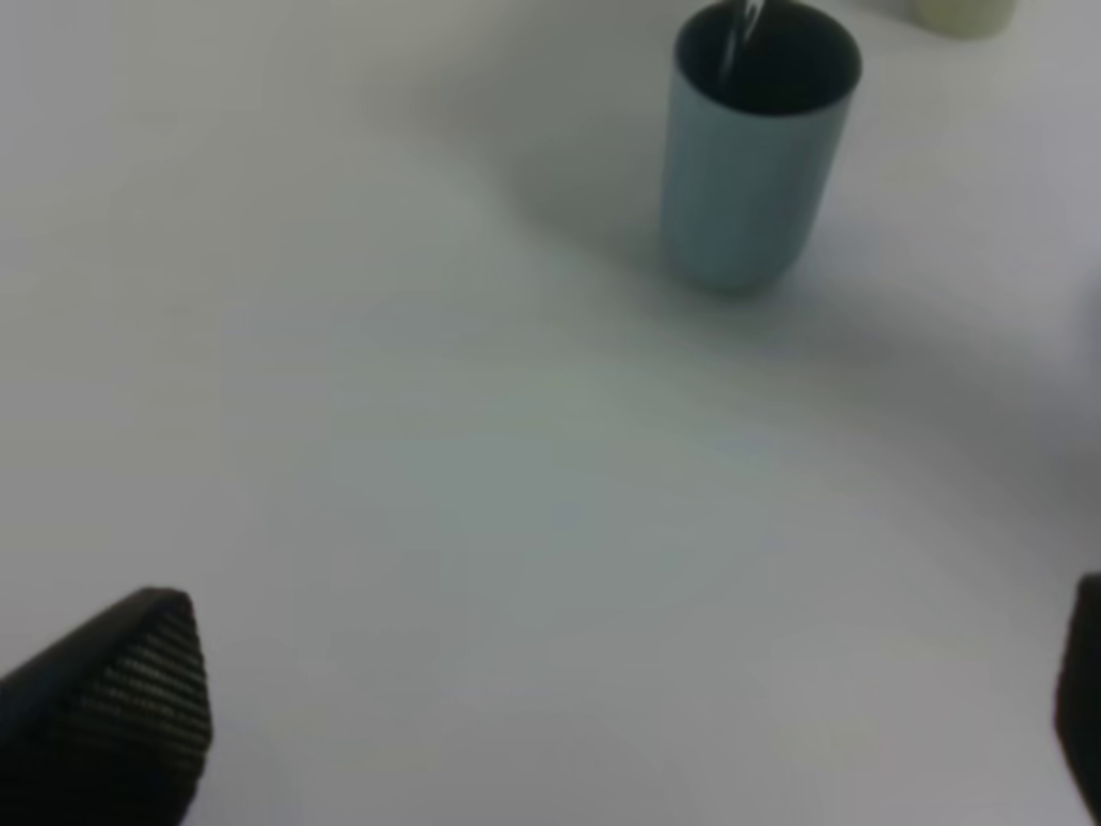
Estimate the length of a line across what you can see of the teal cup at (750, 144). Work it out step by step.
Real span ≈ 6.2 cm
Edge pixels: (667, 118), (829, 170)
Span in the image = sqrt((829 - 667)^2 + (170 - 118)^2) = 170 px
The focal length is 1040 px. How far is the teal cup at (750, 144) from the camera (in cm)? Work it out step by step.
Distance = focal length * real span / span in the image = 1040 * 6.2 / 170 = 37.9 cm
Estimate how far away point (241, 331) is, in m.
0.41
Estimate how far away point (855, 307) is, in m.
0.42
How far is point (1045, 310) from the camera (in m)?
0.42
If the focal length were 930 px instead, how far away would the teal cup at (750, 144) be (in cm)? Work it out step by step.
Distance = focal length * real span / span in the image = 930 * 6.2 / 170 = 33.9 cm
